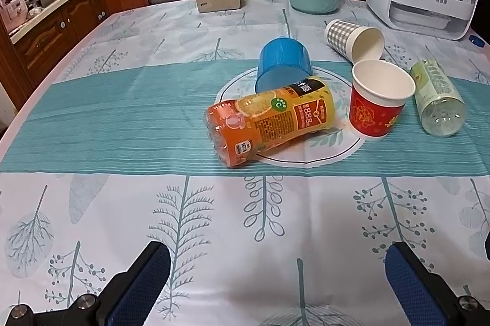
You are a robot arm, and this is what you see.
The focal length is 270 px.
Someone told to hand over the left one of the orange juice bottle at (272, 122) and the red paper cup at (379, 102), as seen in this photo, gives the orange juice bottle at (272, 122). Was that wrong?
no
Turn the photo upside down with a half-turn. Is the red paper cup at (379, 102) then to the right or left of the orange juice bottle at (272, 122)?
left
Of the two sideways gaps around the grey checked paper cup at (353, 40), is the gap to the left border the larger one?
yes
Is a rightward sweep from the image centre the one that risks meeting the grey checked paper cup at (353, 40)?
yes
